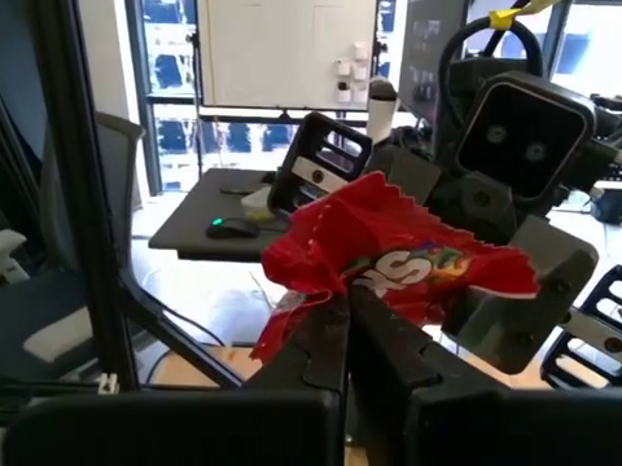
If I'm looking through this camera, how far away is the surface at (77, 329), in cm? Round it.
103 cm or so.

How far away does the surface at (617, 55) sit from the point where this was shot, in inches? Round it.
I'd say 123 in.

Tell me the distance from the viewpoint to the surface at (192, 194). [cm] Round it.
I'd estimate 128 cm.

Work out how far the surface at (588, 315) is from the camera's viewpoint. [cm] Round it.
It's roughly 17 cm from the lens.

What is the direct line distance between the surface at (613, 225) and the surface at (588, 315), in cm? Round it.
Somewhere around 383 cm.

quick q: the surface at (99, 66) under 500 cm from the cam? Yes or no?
Yes.

